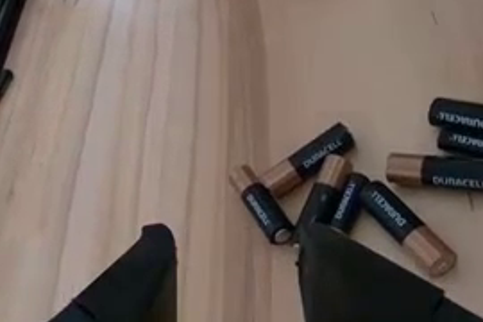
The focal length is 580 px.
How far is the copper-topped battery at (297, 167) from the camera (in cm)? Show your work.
Physical size ≈ 4.8 cm
Edge pixels: (268, 187), (349, 133)
Apparent size = √((349 − 268)² + (187 − 133)²) = 97 px
Depth = focal length × physical size ÷ apparent size = 580 × 4.8 ÷ 97 = 28.7 cm
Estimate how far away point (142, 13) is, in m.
0.48
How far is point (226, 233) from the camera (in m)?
0.31
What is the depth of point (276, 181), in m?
0.29
